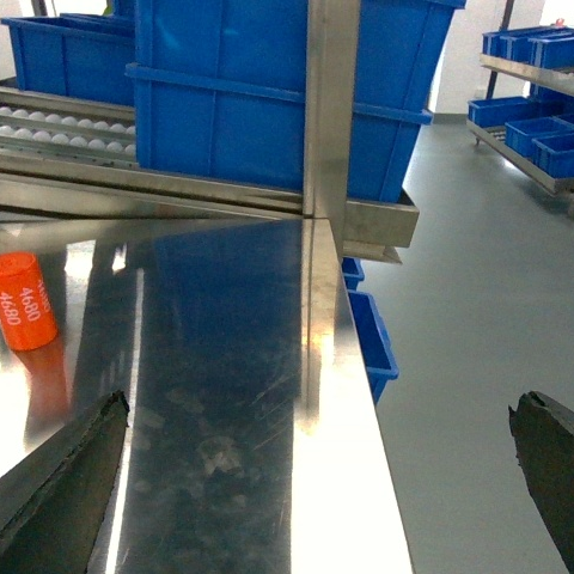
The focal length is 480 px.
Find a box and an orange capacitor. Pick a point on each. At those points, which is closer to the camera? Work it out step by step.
Box: pixel (66, 56), depth ~ 114.1 cm
Orange capacitor: pixel (13, 278), depth ~ 41.8 cm
Depths: 41.8 < 114.1
Closer: orange capacitor
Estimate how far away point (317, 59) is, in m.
0.633
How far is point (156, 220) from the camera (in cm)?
74.5
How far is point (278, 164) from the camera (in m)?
0.796
